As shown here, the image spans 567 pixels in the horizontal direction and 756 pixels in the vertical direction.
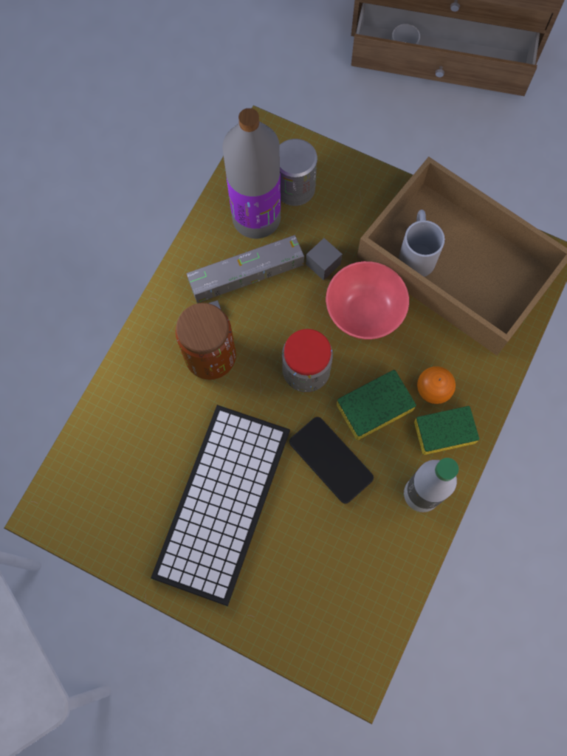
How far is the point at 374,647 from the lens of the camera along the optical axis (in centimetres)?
131.3

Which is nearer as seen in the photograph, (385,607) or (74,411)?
(385,607)

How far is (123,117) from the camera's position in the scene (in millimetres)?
2675

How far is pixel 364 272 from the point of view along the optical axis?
1.46m

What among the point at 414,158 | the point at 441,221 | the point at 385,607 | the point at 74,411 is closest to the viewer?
the point at 385,607

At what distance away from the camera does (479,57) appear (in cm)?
254.7

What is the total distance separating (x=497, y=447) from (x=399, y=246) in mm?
1043

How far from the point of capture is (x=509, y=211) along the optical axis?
1442mm

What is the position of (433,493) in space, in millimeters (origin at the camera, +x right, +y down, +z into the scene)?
(219, 168, 1227)

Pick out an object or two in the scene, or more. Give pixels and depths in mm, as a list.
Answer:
- mug [422,244]: 1495 mm
- jar [306,360]: 1336 mm

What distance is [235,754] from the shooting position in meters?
2.15

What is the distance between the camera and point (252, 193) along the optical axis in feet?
4.44

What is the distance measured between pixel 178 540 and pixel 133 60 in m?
1.92

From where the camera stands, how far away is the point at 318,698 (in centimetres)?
218.3

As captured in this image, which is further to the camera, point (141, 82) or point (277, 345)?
point (141, 82)

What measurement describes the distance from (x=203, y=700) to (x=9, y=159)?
5.630ft

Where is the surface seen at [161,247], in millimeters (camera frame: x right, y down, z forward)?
(-369, -394, 2547)

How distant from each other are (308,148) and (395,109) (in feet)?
4.46
